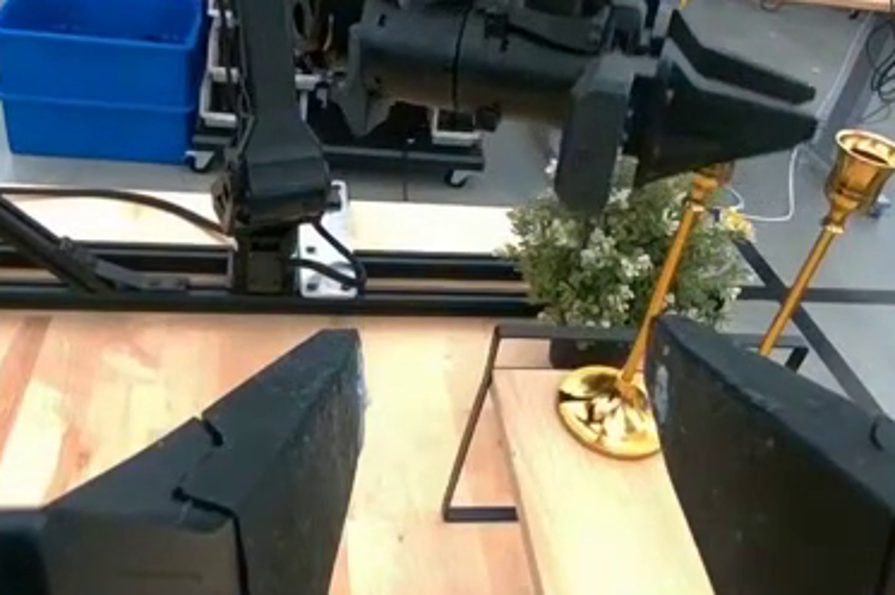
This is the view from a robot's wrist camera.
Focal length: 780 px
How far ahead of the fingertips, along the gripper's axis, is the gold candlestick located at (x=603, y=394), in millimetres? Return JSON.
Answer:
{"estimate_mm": 300}
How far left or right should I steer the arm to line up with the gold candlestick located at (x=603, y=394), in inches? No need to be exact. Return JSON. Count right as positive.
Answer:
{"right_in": 4}
